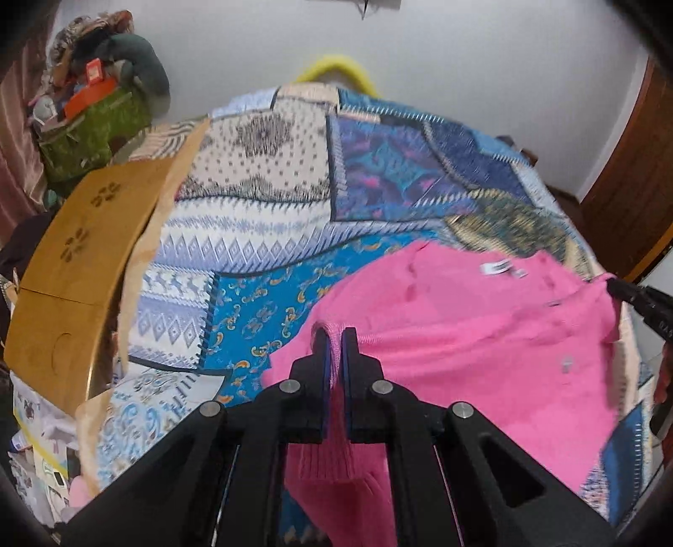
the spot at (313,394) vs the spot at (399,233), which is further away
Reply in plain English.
I'd go with the spot at (399,233).
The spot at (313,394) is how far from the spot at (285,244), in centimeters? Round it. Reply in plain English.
Best guess: 25 cm.
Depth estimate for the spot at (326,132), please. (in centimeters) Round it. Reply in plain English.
Approximately 39 cm.
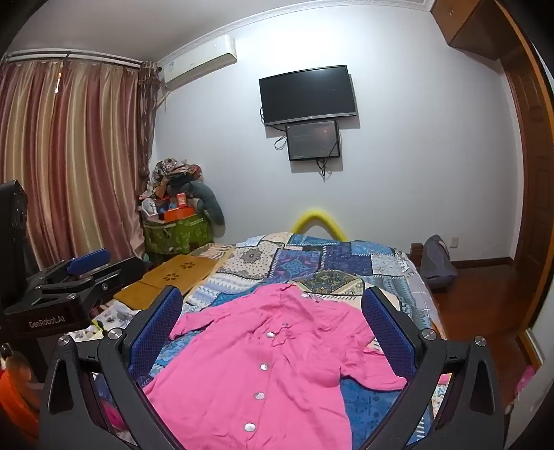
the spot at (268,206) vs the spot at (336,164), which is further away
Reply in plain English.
I'd go with the spot at (268,206).
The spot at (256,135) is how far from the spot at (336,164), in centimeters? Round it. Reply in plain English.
Best guess: 71 cm.
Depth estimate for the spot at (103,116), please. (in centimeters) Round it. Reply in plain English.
Approximately 134 cm.
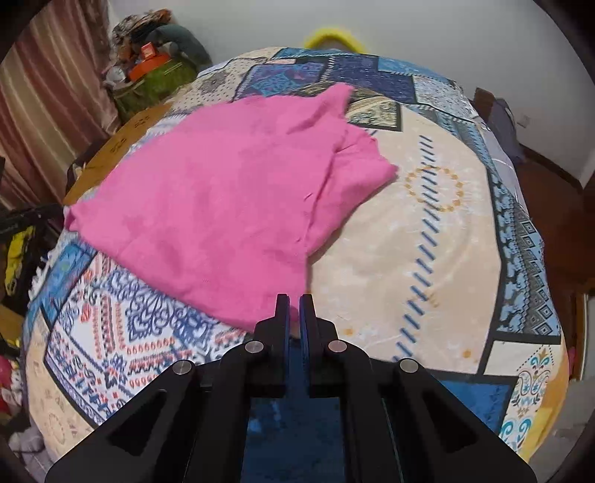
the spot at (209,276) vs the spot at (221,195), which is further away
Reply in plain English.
I'd go with the spot at (221,195).
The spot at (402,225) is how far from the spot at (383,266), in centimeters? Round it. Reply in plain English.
Best guess: 3 cm.
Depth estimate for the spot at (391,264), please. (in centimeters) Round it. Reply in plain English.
Approximately 15 cm.
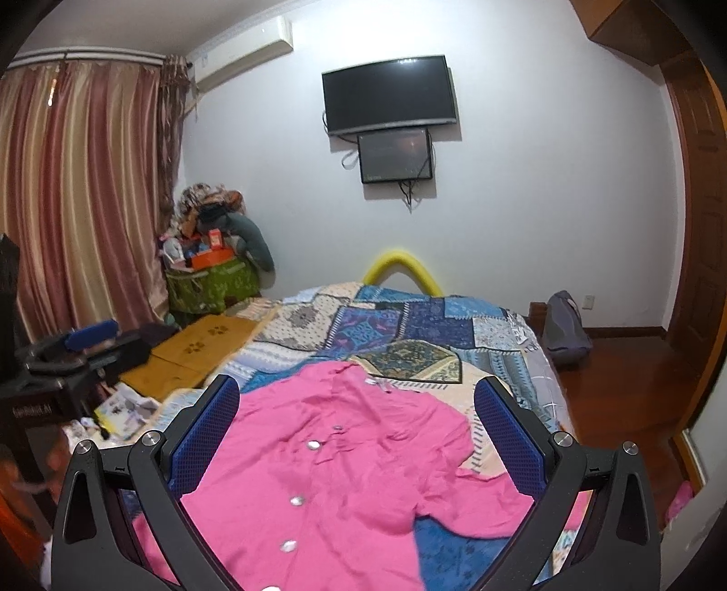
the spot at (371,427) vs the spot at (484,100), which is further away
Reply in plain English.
I'd go with the spot at (484,100).
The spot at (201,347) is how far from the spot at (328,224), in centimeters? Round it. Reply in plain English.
Best guess: 112 cm.
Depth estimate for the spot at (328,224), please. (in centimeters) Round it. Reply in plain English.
Approximately 171 cm.
